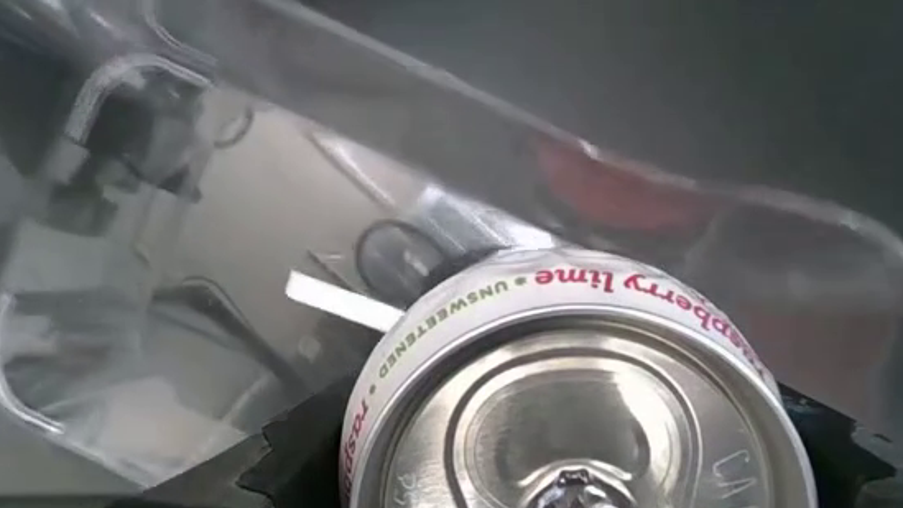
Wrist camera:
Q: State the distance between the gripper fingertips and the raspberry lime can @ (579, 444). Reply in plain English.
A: Distance is 0.043 m.
